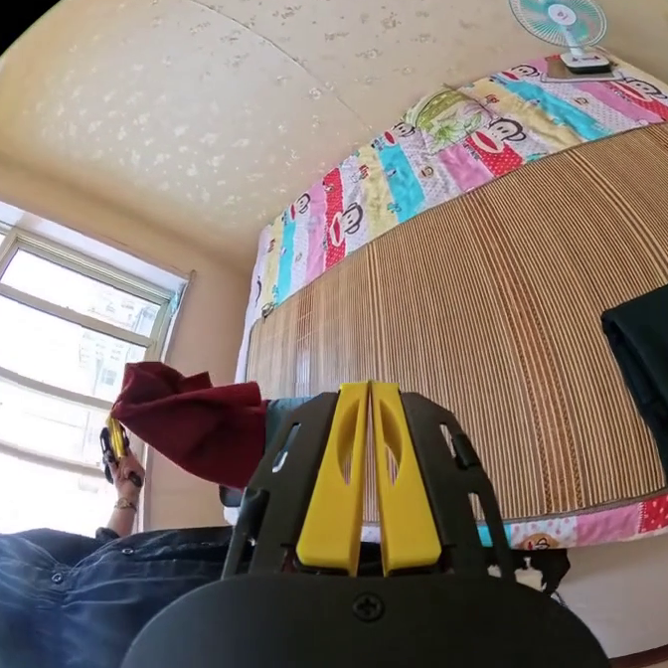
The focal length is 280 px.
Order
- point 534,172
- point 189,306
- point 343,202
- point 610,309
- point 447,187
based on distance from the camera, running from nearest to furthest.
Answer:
point 610,309
point 534,172
point 447,187
point 343,202
point 189,306

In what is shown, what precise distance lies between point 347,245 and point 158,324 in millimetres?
1382

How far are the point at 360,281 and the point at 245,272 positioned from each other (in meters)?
1.387

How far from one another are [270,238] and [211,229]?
18.27 inches

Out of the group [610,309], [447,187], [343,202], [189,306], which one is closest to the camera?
[610,309]

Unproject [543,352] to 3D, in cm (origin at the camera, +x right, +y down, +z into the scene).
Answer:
(35.7, 1.6, 39.2)

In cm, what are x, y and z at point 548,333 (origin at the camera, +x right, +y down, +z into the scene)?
(37.1, -1.8, 39.8)

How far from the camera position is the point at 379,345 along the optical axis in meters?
0.679

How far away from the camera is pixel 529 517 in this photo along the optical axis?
288 mm

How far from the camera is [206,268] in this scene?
70.64 inches

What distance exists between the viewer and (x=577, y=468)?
0.274 m

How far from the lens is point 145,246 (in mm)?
1544

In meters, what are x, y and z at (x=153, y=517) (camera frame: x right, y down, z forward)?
(-0.935, 0.835, 1.019)

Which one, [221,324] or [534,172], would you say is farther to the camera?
[221,324]

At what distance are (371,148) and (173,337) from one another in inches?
56.04

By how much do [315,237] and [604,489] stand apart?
1237 mm

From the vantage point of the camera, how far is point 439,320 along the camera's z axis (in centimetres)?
58.1

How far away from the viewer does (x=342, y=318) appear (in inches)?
32.43

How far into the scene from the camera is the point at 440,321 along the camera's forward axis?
1.896ft

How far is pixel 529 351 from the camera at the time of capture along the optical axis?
16.22 inches

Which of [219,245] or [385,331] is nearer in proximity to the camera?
[385,331]

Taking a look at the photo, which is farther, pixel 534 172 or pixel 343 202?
pixel 343 202

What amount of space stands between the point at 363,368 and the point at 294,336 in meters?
0.369
